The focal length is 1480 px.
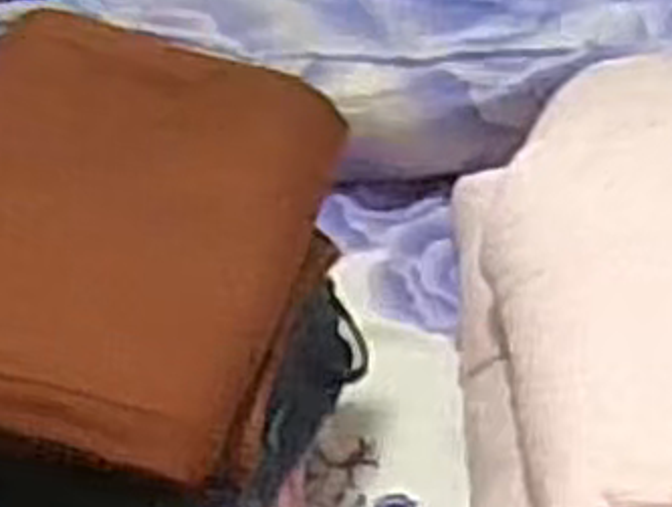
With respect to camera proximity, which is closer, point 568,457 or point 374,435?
point 568,457

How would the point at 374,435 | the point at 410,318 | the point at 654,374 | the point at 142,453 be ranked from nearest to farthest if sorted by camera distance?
the point at 142,453
the point at 654,374
the point at 374,435
the point at 410,318

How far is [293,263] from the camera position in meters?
0.68

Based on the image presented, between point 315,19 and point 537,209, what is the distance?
28.3 cm

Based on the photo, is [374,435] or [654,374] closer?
[654,374]

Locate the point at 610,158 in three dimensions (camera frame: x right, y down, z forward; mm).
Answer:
(137, -47, 761)

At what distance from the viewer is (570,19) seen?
103.8 centimetres

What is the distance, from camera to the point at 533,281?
2.442 ft

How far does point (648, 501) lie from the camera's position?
2.077 ft

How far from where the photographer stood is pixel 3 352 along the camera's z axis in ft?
2.02

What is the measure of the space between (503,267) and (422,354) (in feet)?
0.39

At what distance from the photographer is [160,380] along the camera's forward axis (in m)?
0.62

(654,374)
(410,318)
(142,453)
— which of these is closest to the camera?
(142,453)

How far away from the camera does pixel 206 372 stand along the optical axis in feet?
2.06

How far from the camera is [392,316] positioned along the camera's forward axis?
91.9 cm

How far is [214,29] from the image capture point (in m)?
1.00

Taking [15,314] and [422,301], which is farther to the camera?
[422,301]

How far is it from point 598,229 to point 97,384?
0.26m

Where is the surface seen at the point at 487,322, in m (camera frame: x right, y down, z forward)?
(0.080, 0.037, 0.796)

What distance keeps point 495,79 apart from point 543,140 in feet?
0.53

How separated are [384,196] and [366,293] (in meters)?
0.10

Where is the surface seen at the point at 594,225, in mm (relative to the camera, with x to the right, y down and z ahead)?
(124, -13, 729)

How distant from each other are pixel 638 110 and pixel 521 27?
253 mm
